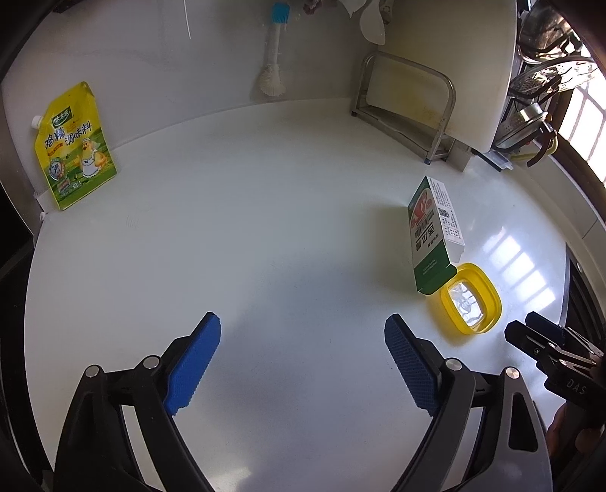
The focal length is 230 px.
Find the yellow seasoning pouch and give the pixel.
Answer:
[73,146]

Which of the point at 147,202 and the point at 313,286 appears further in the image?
the point at 147,202

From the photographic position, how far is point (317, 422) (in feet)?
0.41

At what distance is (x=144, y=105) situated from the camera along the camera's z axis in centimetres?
23.7

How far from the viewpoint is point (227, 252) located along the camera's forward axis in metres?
0.20

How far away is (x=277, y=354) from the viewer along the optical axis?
15.4cm

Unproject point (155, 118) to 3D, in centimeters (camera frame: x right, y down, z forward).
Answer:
(-23.2, -21.2, 26.4)

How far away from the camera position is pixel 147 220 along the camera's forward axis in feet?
0.71

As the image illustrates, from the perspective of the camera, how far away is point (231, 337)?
157 millimetres

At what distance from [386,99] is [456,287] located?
14.82 inches

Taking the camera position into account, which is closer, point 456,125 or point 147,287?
point 147,287

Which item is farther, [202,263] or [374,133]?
[374,133]

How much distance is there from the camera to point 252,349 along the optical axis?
154mm

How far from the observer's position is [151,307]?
0.525 ft

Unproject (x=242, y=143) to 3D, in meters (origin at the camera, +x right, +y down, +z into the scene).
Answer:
(-0.093, -0.170, 0.323)

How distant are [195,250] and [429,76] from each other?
1.410ft

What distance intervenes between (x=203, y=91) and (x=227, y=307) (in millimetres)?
334

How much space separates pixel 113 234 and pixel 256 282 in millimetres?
185
